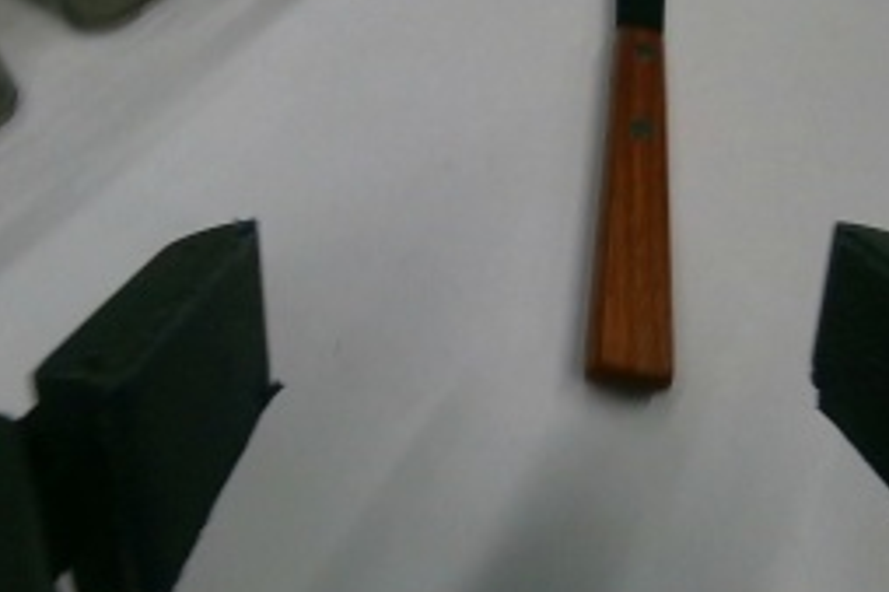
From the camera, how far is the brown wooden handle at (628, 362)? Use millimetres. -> The depth is 140 millimetres.
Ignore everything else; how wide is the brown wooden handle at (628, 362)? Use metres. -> 0.014 metres or so.
